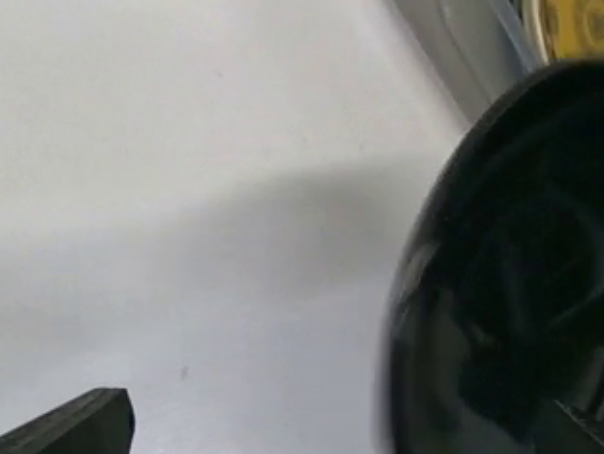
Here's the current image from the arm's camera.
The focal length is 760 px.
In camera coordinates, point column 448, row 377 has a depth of 8 inches.
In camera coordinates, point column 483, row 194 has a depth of 8 inches.
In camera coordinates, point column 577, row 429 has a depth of 5 inches.
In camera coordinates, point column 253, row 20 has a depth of 15 inches.
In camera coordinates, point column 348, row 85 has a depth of 16 inches.
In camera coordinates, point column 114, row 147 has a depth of 13 inches.
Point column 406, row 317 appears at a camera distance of 7 inches.
